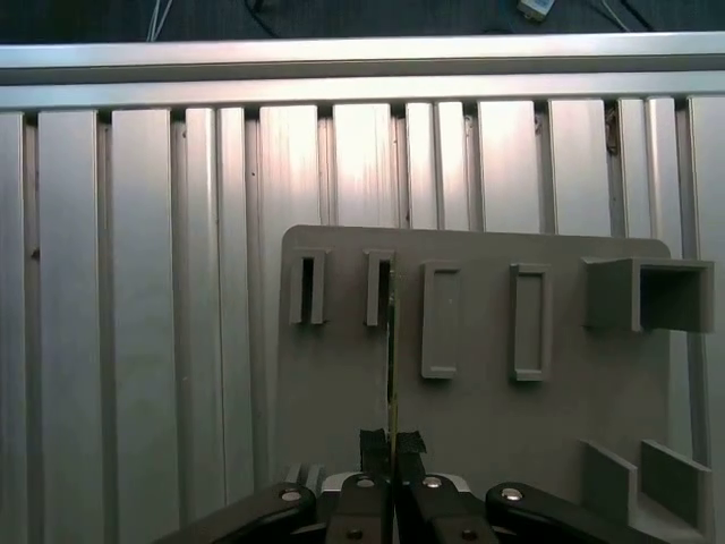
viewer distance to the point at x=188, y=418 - 237 mm
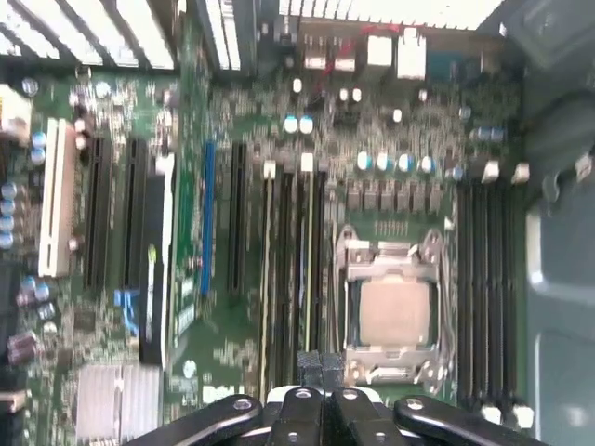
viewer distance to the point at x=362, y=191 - 231 mm
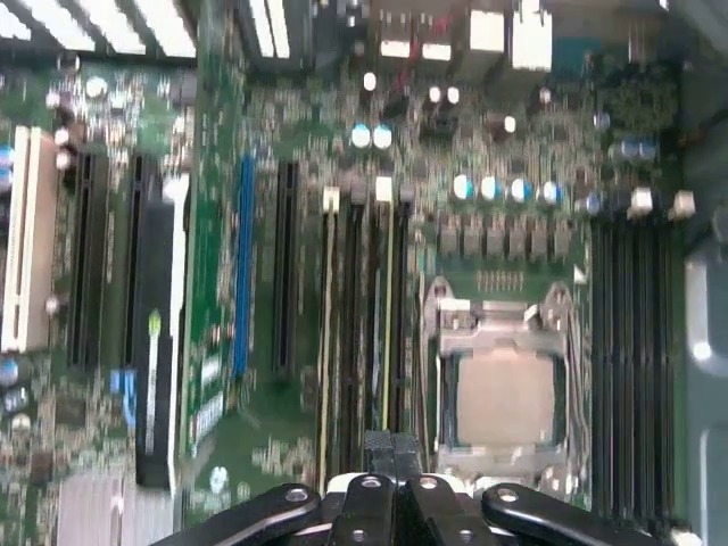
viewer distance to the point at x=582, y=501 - 201 mm
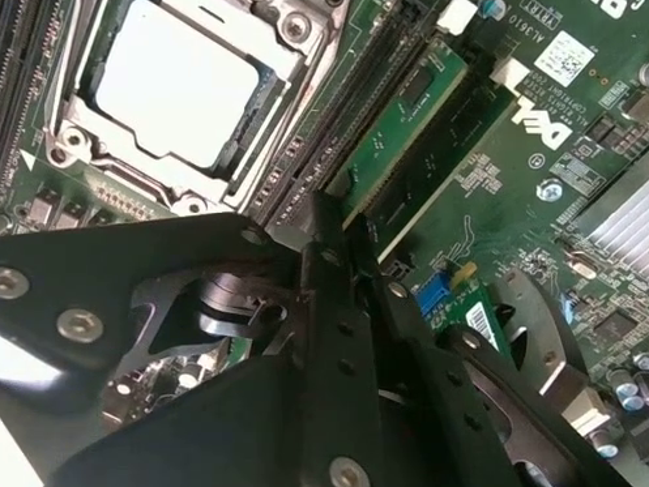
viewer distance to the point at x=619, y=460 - 231 mm
